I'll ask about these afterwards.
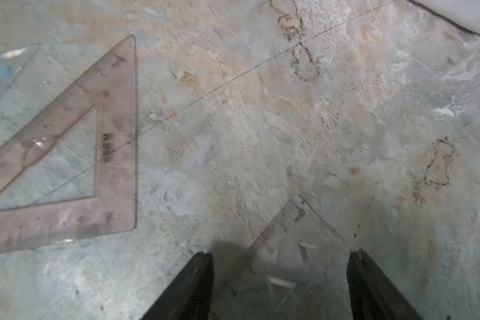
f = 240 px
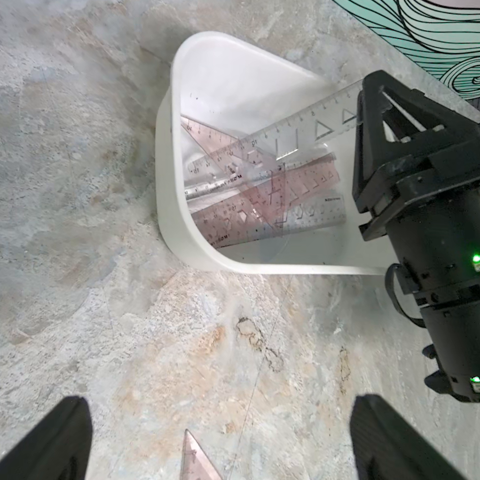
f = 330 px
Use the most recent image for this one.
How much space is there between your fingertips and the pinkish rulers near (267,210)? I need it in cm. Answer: 22.0 cm
